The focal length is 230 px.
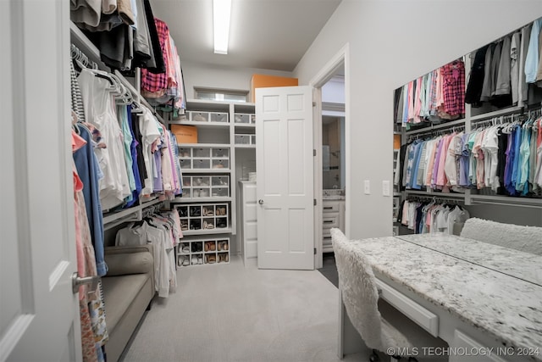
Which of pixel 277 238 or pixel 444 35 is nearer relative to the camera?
pixel 444 35

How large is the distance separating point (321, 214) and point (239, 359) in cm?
183

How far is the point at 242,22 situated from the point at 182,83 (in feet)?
3.07

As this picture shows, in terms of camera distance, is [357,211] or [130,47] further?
[357,211]

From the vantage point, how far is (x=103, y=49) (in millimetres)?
1233

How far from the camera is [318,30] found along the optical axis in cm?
259

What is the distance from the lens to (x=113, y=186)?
112 centimetres

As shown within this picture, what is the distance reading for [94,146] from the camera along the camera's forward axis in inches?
40.7

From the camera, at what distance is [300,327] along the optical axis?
172 cm

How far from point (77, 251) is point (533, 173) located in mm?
1723

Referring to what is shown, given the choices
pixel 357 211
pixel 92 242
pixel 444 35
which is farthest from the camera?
pixel 357 211

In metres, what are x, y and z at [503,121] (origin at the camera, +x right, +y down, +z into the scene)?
(1.04, -0.26, 1.00)

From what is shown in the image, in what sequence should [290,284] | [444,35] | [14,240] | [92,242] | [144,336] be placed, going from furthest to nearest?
1. [290,284]
2. [144,336]
3. [444,35]
4. [92,242]
5. [14,240]

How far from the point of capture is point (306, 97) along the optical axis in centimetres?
281

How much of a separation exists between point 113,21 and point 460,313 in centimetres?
187

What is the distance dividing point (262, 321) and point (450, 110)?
6.32 ft

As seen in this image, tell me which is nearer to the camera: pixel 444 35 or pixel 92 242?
pixel 92 242

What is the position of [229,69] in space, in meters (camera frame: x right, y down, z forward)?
(-0.61, -1.66, 3.34)

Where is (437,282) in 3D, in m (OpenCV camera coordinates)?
(0.59, 0.36, 0.80)

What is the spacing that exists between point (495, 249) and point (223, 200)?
264 cm

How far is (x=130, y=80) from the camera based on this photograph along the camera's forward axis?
187 cm

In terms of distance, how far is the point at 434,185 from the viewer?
1338 millimetres

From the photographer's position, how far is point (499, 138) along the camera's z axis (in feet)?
3.31
